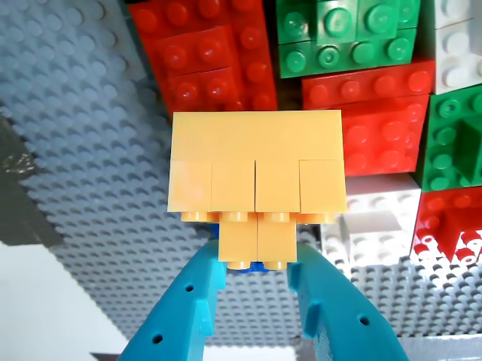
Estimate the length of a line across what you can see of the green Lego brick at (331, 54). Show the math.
Actual size ≈ 3.0 cm
Opposite edges: (280, 61), (413, 45)
Size in the image = √((413 - 280)² + (61 - 45)²) = 134 px
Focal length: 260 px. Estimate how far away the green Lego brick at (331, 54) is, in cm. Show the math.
Distance = focal length · actual size / size in the image = 260 · 3.0 / 134 = 5.8 cm
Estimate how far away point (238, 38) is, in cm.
6.2
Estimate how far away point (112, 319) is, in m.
0.188
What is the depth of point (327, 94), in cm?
6.7
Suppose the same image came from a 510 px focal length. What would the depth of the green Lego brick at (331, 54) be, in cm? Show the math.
Distance = focal length · actual size / size in the image = 510 · 3.0 / 134 = 11.4 cm
